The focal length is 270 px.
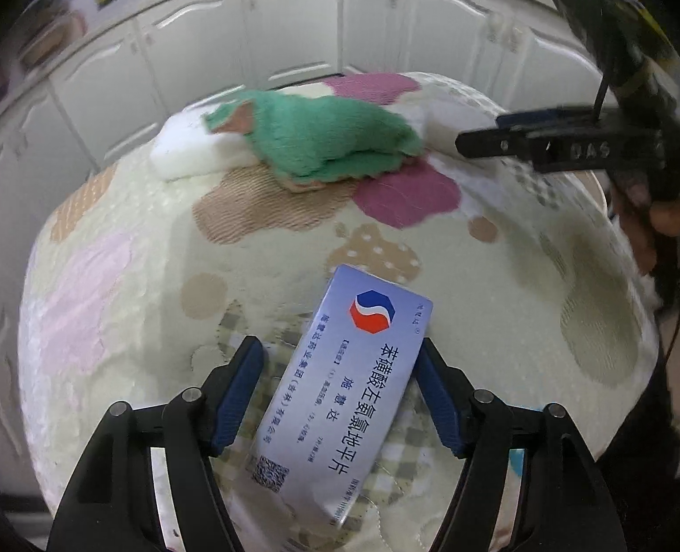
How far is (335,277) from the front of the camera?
111mm

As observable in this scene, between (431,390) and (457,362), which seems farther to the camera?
(457,362)

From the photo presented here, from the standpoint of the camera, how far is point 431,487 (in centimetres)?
8.8

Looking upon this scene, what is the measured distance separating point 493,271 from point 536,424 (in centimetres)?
9.5

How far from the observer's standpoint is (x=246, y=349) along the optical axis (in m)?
0.100

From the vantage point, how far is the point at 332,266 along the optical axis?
0.137m

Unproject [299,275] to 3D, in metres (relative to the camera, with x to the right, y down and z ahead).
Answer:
(-0.020, 0.000, 0.135)

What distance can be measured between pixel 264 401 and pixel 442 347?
8.4cm

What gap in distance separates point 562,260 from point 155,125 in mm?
1475

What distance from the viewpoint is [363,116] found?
14.0 centimetres

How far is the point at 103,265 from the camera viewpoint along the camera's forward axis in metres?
0.139

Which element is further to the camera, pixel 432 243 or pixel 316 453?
pixel 432 243

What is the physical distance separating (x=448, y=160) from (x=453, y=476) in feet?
0.654

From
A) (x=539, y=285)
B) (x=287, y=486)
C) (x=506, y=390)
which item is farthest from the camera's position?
(x=539, y=285)

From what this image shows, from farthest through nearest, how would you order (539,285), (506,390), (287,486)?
1. (539,285)
2. (506,390)
3. (287,486)

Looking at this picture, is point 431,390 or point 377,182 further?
point 377,182

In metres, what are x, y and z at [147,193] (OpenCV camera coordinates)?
(-0.150, -0.065, 0.166)

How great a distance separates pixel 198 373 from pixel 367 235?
0.113 meters

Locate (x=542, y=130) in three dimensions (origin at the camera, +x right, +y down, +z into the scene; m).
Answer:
(0.092, -0.066, 0.085)

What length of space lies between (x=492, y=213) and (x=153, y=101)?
4.512 feet

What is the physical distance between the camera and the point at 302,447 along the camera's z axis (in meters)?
0.083

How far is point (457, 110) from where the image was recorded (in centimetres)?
16.0

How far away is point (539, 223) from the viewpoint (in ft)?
0.508
